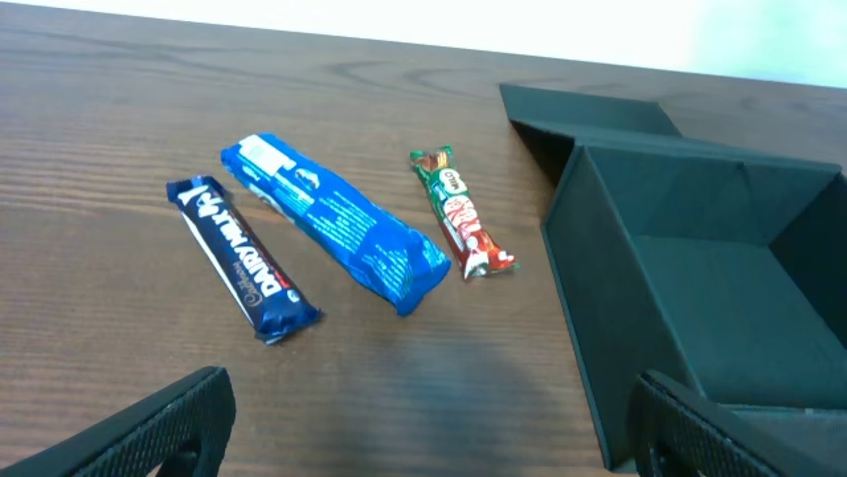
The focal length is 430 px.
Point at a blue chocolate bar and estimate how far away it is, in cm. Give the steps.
Pixel: (395, 263)
Opposite edges: (313, 238), (353, 189)
Apparent span = √((353 - 313)² + (238 - 189)²) = 63 px
Actual span ≈ 4.1 cm
Depth = focal length · actual span / apparent span = 430 · 4.1 / 63 = 28.0 cm
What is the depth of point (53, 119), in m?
0.359
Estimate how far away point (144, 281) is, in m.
0.261
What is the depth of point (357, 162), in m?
0.370
